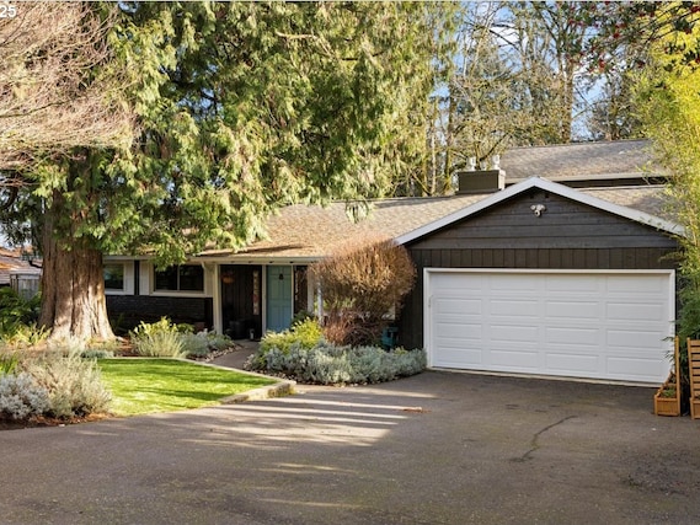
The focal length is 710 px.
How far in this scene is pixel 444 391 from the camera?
467 inches

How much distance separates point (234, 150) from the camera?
45.9 ft

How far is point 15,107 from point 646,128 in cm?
894

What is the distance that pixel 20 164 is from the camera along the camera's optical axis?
11.4 metres

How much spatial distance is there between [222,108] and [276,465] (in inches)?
382

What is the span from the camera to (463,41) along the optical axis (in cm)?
2615

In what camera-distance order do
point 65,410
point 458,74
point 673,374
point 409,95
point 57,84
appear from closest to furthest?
point 65,410, point 673,374, point 57,84, point 409,95, point 458,74

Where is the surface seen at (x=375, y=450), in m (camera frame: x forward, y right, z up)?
(7.42, 0.27, -1.96)

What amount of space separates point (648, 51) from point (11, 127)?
8.13 meters

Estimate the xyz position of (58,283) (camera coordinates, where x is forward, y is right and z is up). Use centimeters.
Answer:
(1650, -672, -48)

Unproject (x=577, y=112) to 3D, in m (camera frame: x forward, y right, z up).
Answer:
(27.59, 8.80, 5.80)

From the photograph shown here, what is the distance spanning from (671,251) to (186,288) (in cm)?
1294

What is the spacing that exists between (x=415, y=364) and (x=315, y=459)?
697 cm

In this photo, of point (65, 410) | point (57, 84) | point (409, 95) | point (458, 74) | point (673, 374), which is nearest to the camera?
point (65, 410)

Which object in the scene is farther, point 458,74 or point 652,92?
point 458,74

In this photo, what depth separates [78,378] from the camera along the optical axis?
9.07 metres

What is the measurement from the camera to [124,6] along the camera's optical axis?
1412 centimetres

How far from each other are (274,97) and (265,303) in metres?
6.34

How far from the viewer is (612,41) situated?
5.27m

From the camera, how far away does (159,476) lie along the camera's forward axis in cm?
629

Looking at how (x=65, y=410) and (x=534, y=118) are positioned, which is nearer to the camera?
(x=65, y=410)

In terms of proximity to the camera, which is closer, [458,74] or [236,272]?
[236,272]

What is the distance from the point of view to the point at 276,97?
14.5 metres
